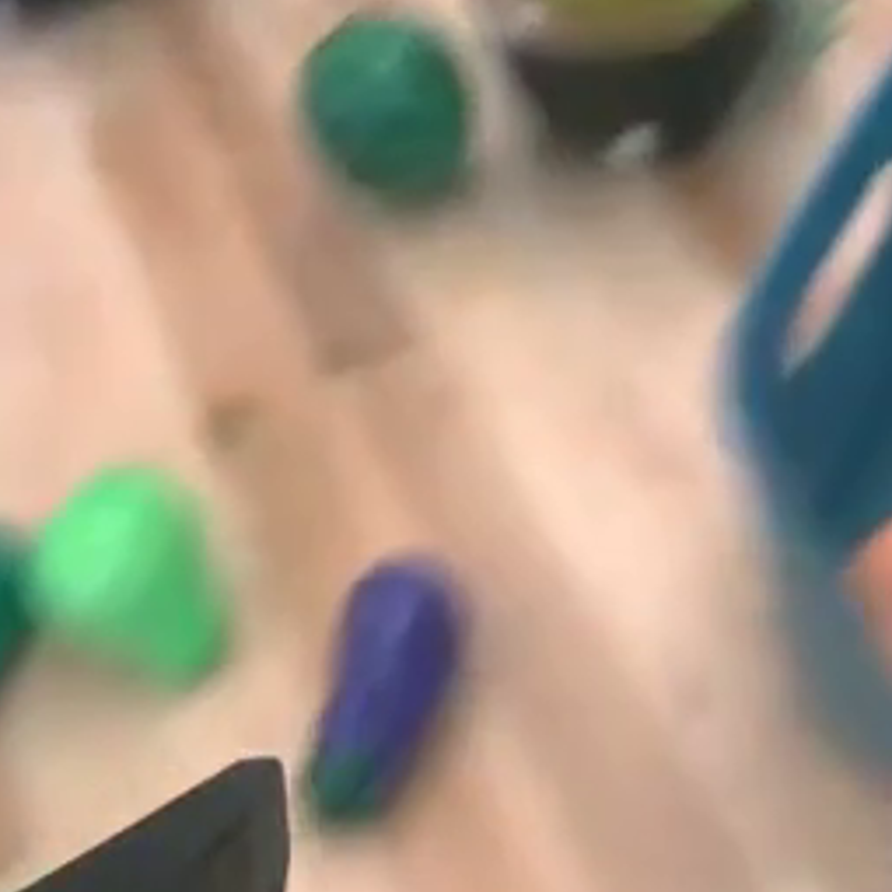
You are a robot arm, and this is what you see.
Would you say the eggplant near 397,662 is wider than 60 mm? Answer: no
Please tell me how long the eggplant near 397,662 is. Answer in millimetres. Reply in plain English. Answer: The real-world length of the eggplant near 397,662 comes to approximately 71 mm.
